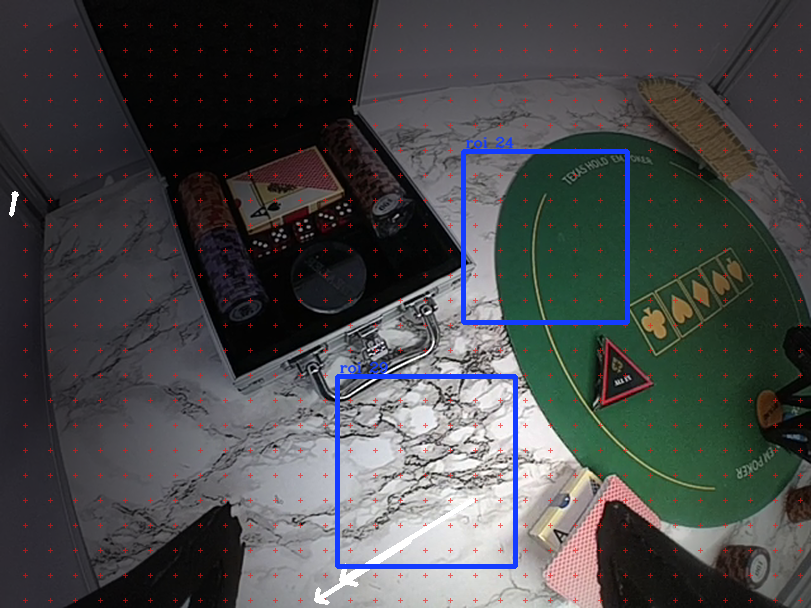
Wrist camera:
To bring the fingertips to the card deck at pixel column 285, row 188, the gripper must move 11.3 cm to the left, 3.9 cm up and 30.2 cm forward.
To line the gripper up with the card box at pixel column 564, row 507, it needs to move 11.0 cm to the right.
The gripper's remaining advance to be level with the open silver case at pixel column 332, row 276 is 25.6 cm.
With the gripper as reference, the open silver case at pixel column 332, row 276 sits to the left.
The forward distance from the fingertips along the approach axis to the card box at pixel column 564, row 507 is 13.2 cm.
